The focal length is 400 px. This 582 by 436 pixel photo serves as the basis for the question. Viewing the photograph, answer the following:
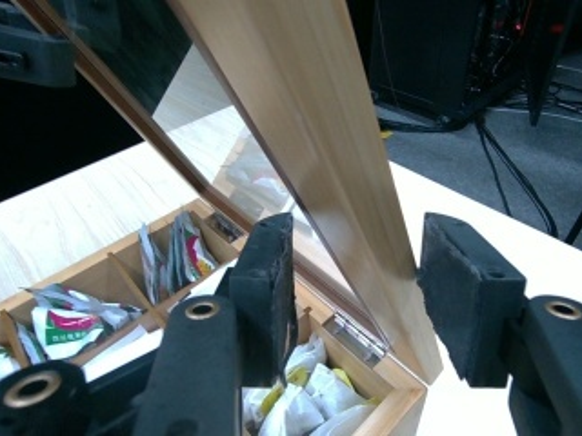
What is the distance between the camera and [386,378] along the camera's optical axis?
7.92 inches

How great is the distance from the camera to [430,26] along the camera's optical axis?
1423 millimetres

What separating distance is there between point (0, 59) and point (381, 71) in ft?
5.311

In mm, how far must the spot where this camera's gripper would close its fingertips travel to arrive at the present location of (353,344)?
129

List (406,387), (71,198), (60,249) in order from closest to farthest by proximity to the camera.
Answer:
(406,387) < (60,249) < (71,198)

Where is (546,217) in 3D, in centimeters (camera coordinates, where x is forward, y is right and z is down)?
(122.3, 83.6, -0.3)

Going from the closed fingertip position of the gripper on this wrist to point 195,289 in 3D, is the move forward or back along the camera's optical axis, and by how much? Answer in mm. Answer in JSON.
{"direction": "forward", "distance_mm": 151}

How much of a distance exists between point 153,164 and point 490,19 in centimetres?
160.5

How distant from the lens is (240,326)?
0.072 metres

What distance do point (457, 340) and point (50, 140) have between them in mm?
1069

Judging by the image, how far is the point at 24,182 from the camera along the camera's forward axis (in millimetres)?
957

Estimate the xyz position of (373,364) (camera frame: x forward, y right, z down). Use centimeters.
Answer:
(21.0, 4.5, 7.9)

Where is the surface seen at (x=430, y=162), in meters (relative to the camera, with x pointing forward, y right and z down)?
(1.518, 0.550, -0.219)

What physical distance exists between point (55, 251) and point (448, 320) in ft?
1.416

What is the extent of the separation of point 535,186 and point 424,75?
612 mm

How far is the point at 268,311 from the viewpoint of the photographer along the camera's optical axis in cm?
7.2

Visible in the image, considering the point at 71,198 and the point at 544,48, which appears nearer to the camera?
the point at 71,198

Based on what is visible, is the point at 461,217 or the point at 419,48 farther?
the point at 419,48

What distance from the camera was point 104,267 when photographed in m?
0.295

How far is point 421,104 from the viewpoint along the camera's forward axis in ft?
5.432

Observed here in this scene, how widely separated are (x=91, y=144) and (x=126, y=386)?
106.4 centimetres

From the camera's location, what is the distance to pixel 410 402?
0.626 feet

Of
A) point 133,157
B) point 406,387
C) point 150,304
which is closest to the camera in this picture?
point 406,387

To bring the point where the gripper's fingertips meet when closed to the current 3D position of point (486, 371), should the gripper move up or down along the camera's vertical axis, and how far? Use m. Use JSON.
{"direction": "down", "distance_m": 0.024}

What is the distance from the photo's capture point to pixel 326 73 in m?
0.063

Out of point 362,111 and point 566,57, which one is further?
point 566,57

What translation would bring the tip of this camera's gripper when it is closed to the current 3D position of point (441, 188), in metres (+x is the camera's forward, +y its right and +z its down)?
(0.319, 0.150, -0.040)
